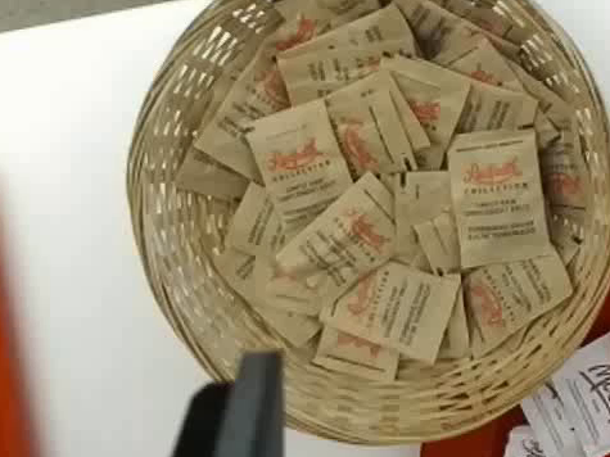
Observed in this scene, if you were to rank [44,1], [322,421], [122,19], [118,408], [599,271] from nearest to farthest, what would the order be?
[599,271] → [322,421] → [122,19] → [118,408] → [44,1]

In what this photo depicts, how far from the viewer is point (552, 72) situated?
1.366 feet

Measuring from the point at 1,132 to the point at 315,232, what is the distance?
196 millimetres

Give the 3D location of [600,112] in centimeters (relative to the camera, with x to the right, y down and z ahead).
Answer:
(12.6, -5.0, 39.9)

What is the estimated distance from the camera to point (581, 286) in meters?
0.42

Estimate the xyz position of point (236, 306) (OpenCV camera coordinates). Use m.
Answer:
(-0.034, 0.040, 0.481)

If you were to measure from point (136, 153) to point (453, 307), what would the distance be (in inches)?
6.61

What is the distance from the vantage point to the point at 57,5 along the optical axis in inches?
58.02

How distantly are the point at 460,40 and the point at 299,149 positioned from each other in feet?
0.30

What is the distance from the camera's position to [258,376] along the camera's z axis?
149 millimetres

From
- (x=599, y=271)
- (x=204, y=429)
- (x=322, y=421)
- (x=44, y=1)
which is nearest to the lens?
(x=204, y=429)

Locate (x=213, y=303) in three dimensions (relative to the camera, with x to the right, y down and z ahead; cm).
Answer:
(-4.5, 3.8, 47.1)

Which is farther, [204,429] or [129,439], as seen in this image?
[129,439]

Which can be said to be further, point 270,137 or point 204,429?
point 270,137

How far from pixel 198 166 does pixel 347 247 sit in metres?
0.08

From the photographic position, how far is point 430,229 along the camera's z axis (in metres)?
0.45

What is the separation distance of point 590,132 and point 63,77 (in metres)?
0.28

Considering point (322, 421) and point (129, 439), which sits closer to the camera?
point (322, 421)

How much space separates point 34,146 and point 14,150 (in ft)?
0.04

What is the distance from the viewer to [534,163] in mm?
429

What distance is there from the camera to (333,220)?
0.46 m

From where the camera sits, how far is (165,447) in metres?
0.56

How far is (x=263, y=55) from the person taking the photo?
453 mm
